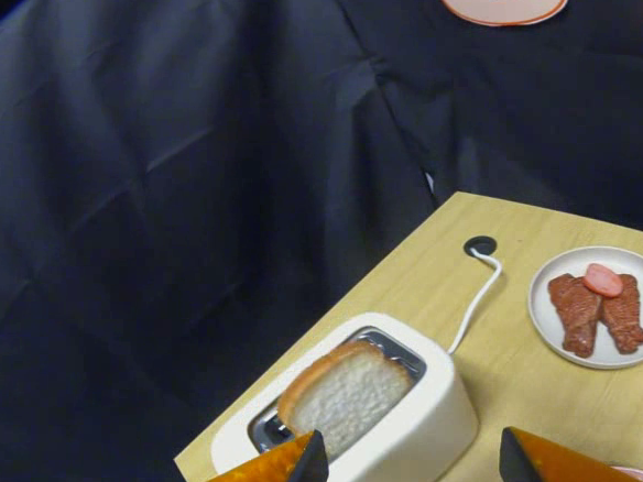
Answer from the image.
In this photo, of the dark round grommet seen at (480, 245) and the small pink round slice seen at (602, 280), the one closer to the camera is the small pink round slice.
Comparing how far the white toaster seen at (401, 440) and the spot at pixel (329, 95) are from the camera, the farther is the spot at pixel (329, 95).
From the viewpoint of this photo, the spot at pixel (258, 236) is 0.950m away.
The range from the camera to the spot at pixel (488, 440) is 0.301m.
The camera sees the spot at pixel (622, 135) at a depth of 0.458m.
From where the picture was taken, the spot at pixel (193, 320) is about 0.866m away.
